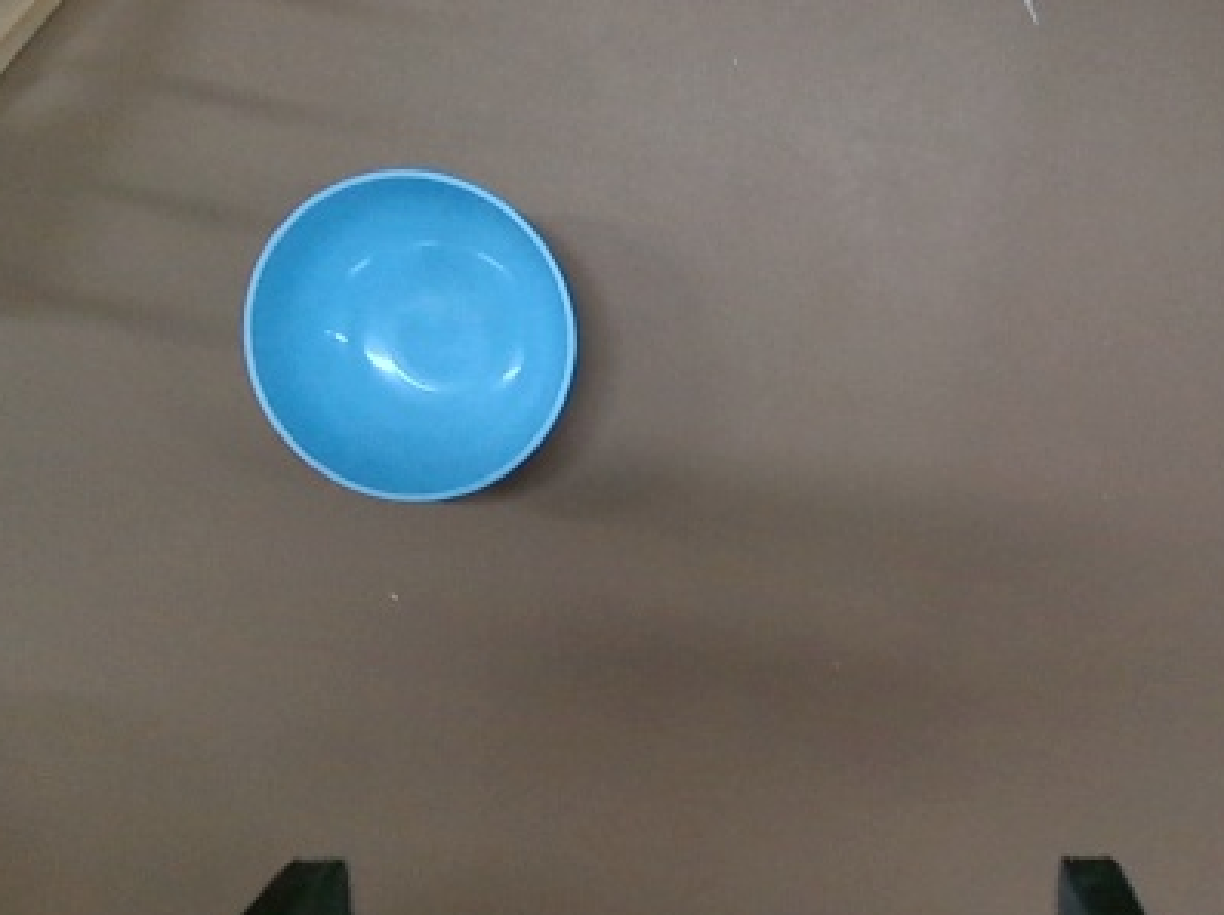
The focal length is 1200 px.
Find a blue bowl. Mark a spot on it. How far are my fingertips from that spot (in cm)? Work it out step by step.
Where the fingertips would meet: pixel (709, 885), depth: about 16.4 cm
Blue bowl: pixel (408, 303), depth: about 52.2 cm
Forward = object depth - fingertip depth = 52.2 - 16.4 = 35.8 cm
Right of the fingertips: about -15.4 cm
Down from the fingertips: about -11.9 cm
Distance = sqrt(forward^2 + right^2 + down^2) = sqrt(35.8^2 + (-15.4)^2 + (-11.9)^2) = 40.7 cm
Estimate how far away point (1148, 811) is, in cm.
57.0
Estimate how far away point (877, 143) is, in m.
0.53
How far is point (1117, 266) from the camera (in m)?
0.54
